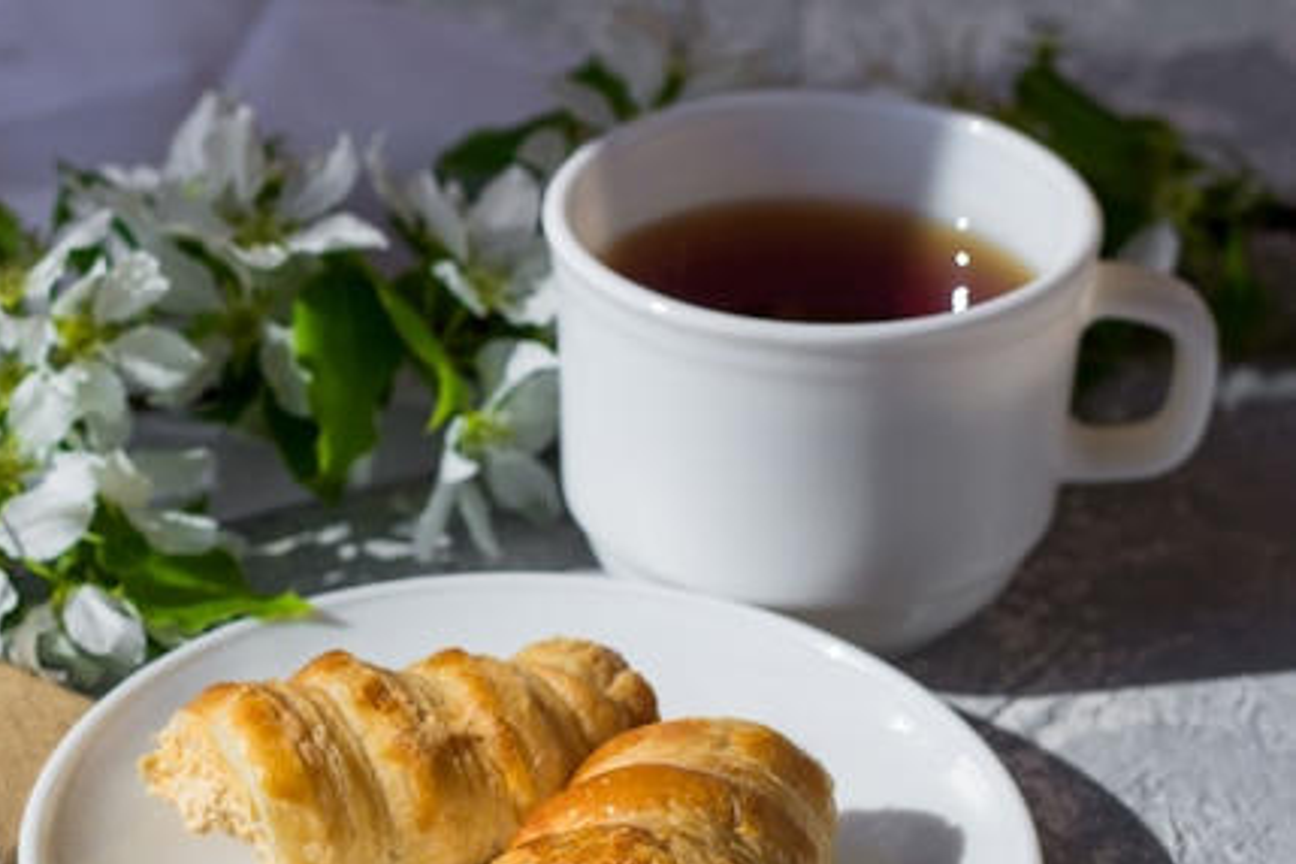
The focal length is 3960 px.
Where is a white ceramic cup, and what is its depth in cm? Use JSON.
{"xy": [847, 406], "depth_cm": 62.7}
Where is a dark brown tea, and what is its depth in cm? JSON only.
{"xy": [817, 261], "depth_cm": 68.4}
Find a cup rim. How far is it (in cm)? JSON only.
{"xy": [808, 330], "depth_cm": 61.9}
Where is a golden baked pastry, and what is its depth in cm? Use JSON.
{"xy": [394, 759], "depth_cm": 59.1}
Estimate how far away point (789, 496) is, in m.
0.64
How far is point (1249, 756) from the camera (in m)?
0.65
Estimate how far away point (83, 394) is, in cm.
66.7
